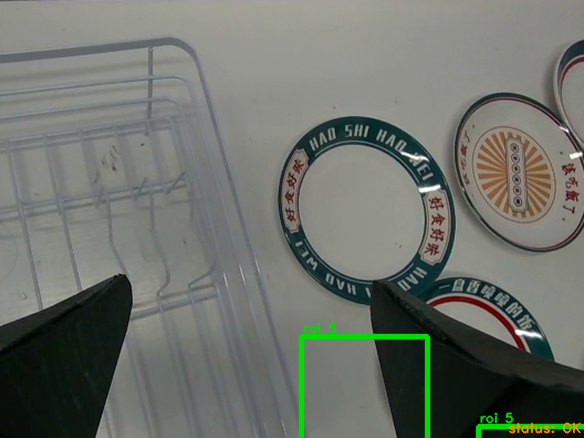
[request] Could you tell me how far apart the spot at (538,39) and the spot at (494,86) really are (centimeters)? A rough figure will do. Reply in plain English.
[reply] Approximately 12 cm.
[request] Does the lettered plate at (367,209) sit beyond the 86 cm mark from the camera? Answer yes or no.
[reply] No.
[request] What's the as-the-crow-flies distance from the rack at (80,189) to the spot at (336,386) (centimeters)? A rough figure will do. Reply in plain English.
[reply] Somewhere around 30 cm.
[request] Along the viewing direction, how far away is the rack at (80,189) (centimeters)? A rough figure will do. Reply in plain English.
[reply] The depth is 38 cm.
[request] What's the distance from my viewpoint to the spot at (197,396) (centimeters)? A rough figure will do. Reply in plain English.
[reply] It's about 37 cm away.
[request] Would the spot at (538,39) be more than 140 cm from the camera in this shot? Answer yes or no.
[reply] No.
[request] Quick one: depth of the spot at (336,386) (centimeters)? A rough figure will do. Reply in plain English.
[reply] Somewhere near 41 cm.
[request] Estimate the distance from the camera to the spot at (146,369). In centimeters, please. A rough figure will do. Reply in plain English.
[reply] Looks like 36 cm.
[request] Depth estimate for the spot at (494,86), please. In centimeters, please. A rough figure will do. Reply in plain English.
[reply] Its depth is about 58 cm.
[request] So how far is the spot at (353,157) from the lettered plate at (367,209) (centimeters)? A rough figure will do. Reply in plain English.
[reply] 6 cm
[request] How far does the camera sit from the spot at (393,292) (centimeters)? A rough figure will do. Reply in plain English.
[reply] Maybe 13 cm.
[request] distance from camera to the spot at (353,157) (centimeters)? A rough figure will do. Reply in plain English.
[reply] Approximately 48 cm.
